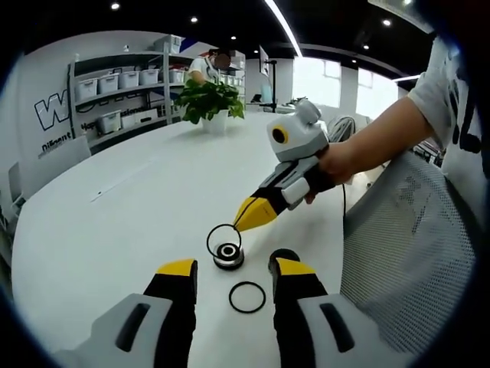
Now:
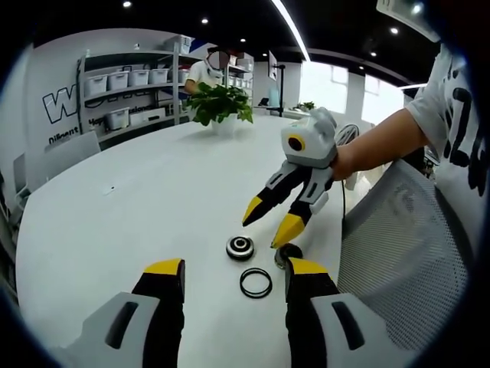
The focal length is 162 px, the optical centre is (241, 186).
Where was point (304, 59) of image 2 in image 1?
[296, 55]
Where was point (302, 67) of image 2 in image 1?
[294, 62]
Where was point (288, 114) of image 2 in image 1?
[281, 110]
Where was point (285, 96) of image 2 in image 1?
[277, 91]
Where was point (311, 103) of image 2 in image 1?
[305, 98]
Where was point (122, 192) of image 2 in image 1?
[109, 197]
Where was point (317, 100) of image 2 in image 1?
[310, 95]
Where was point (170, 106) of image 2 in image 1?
[162, 107]
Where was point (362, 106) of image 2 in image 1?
[356, 100]
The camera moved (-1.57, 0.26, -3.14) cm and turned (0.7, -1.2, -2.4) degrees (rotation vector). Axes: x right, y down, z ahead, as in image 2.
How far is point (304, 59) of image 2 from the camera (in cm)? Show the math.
In image 1: (296, 55)
Lens distortion: too large to triangulate
Depth ≈ 392.4 cm
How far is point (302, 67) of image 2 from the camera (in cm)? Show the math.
In image 1: (294, 62)
Lens distortion: too large to triangulate
Depth ≈ 412.9 cm
